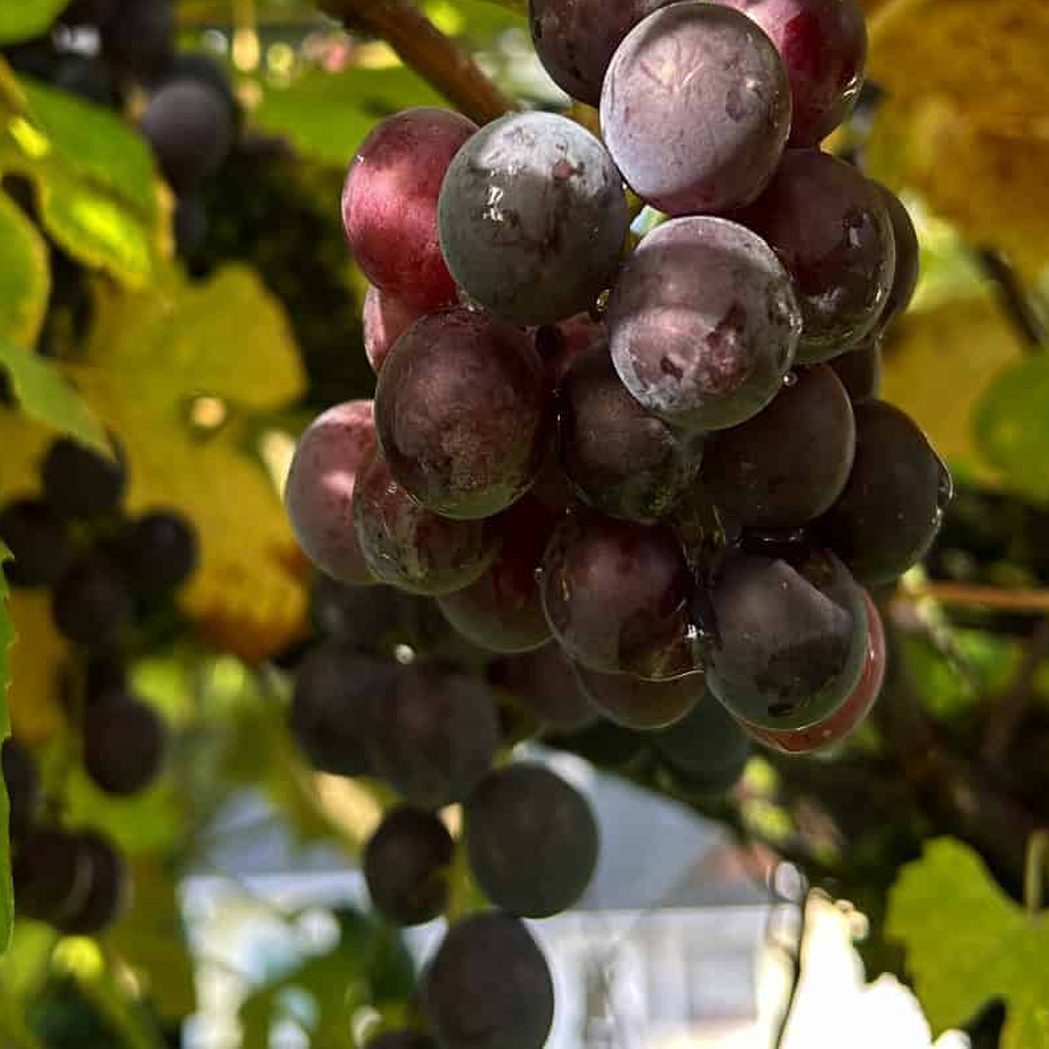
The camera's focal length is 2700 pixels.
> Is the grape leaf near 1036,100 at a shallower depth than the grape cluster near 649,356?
Nope.
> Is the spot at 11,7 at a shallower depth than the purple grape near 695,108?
Nope.
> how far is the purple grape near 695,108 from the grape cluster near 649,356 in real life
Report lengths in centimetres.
Looks like 2.3cm.
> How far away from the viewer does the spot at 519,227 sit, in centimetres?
25.0cm from the camera.
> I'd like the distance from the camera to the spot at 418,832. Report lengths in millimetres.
Approximately 334mm.
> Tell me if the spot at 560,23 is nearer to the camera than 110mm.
Nope.
